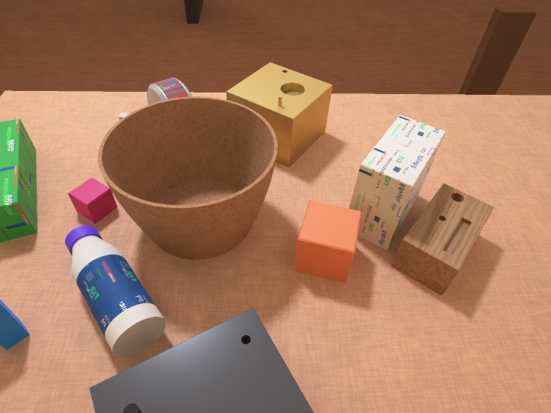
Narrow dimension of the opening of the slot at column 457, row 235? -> 1.0 cm
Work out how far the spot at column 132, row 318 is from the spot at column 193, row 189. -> 18.7 cm
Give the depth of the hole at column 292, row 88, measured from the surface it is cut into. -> 1.0 cm
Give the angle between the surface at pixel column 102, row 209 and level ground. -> 90 degrees
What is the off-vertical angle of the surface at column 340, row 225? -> 90 degrees
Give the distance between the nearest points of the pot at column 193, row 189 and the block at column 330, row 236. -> 4.1 cm
